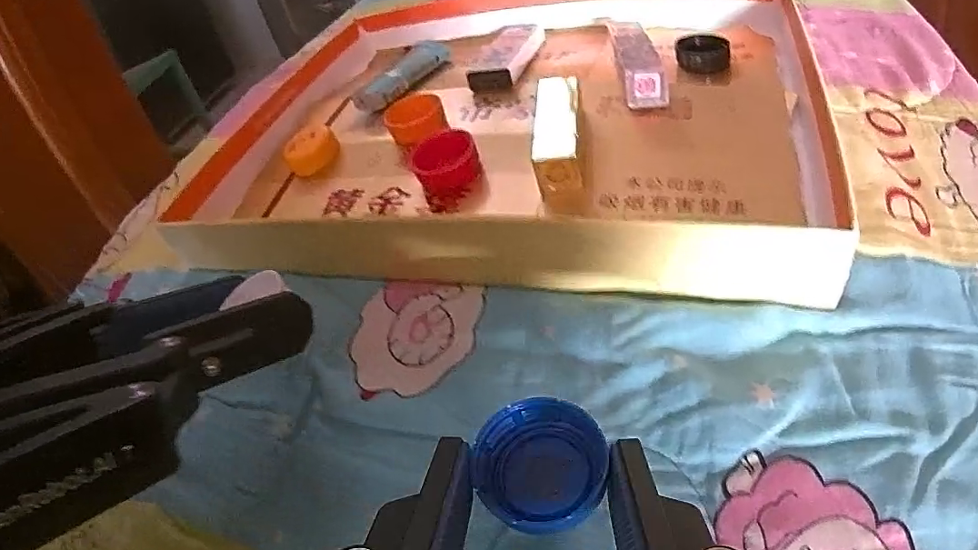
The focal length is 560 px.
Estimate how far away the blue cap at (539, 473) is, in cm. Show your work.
True size ≈ 3.0 cm
Edges: (539, 397), (539, 533)
Apparent size = 533 − 397 = 136 px
Distance from the camera = focal length × true size ÷ apparent size = 560 × 3.0 ÷ 136 = 12.4 cm
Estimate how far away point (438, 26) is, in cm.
35.3
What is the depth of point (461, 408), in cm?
16.8
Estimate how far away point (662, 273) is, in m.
0.171
